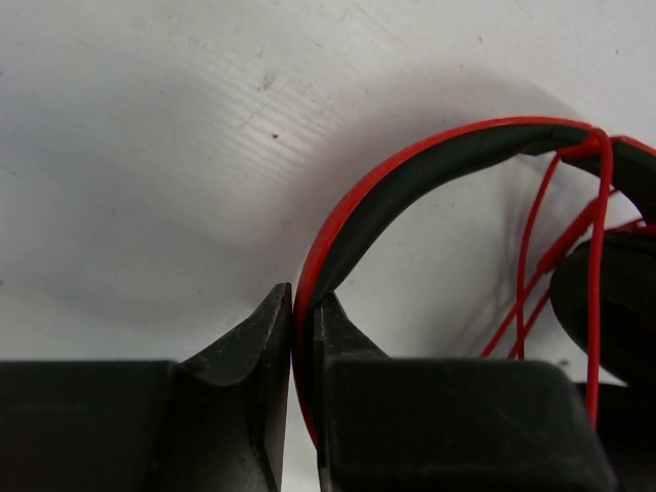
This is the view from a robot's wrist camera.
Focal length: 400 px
- Please determine whether the spot at x=120, y=465 is closer to the camera than the spot at x=56, y=223.
- yes
- Need depth of the headband at pixel x=410, y=164 from the camera. (Unit: centimeters) Write numbers in words.
- twelve centimetres
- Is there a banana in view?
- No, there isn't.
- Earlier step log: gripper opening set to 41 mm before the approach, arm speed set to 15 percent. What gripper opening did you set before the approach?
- The gripper opening was set to 41 mm.
- For this image, determine the depth of the spot at x=499, y=198. (Unit: centimeters) Write numbers in words.
- nineteen centimetres
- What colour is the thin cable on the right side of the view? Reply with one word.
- Red
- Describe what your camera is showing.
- Your dark gripper fingers are around the band of what looks like a pair of red and black headphones with a red cable, on a pale, scuffed surface.
